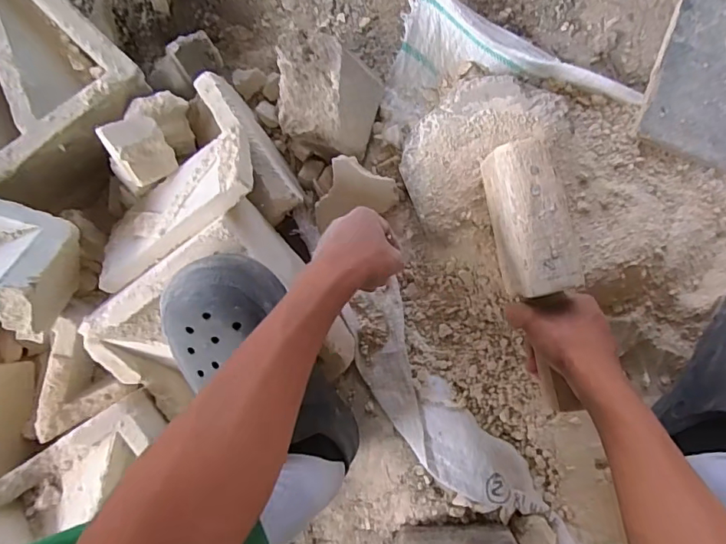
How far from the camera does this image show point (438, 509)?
536 millimetres

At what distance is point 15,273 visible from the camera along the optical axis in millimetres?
463

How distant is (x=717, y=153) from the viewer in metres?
0.501

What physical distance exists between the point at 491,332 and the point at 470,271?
0.249 ft

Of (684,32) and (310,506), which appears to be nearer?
(310,506)

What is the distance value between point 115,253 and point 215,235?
0.144 m

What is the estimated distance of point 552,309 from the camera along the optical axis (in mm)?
431

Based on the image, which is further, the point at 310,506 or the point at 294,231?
the point at 294,231

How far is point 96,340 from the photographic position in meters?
0.509

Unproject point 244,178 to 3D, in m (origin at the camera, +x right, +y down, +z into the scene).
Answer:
(-0.108, -0.087, 0.469)

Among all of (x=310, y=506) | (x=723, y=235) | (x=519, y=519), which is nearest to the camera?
(x=310, y=506)

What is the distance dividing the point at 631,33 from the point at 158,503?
660 millimetres

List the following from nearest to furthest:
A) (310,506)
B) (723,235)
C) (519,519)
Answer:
1. (310,506)
2. (723,235)
3. (519,519)

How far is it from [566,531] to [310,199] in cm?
48.7

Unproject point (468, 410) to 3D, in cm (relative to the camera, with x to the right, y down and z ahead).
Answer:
(12.1, 15.8, 55.6)

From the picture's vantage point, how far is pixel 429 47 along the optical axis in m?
0.583

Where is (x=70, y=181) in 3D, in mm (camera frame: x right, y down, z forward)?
(-322, -100, 580)

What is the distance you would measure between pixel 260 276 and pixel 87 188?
0.976ft

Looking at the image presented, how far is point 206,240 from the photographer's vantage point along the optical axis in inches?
18.45

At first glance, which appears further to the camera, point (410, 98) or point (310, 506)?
point (410, 98)

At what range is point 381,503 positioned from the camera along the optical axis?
22.19 inches

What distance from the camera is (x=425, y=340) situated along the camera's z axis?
57.2 cm

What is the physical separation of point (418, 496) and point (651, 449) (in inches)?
11.26
